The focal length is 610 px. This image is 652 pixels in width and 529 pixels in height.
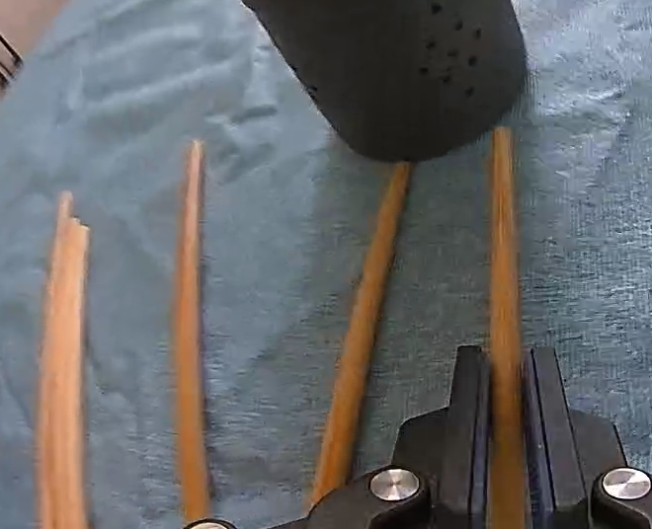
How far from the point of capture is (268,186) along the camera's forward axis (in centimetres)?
22.4

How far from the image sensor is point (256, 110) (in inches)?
9.91

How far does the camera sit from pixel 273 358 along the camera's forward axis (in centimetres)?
18.4

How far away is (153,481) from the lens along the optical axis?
0.18m

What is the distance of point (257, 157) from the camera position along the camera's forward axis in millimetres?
235

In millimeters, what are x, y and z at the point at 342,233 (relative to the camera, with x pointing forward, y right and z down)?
(194, 5, -10)

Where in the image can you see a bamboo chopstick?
(504, 254)

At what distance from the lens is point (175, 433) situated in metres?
0.19

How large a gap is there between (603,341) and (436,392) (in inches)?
1.74

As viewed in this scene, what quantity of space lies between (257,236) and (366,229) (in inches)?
1.72

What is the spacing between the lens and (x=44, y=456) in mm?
212

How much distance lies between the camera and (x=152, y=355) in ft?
0.69

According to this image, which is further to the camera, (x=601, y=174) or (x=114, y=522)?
(x=114, y=522)

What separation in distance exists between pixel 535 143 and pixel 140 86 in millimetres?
233

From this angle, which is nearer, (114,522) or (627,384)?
(627,384)

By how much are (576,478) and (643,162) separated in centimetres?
11.2

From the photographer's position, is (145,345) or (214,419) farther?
(145,345)

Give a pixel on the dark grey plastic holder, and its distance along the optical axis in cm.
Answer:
(390,17), 14.7 cm

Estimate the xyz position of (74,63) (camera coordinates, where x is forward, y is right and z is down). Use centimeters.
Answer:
(39.9, -19.1, -13.6)
